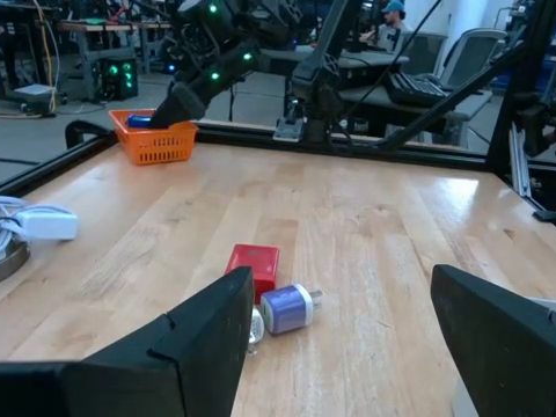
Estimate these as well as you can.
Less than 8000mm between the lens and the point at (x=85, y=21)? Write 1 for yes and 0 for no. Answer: 1
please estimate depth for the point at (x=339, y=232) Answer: Approximately 463mm.
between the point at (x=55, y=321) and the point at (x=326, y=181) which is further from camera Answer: The point at (x=326, y=181).
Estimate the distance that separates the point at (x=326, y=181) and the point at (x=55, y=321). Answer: Approximately 423mm.
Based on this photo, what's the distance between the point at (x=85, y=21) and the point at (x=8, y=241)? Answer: Approximately 4481mm.
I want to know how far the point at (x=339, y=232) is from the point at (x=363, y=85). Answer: Approximately 794mm.
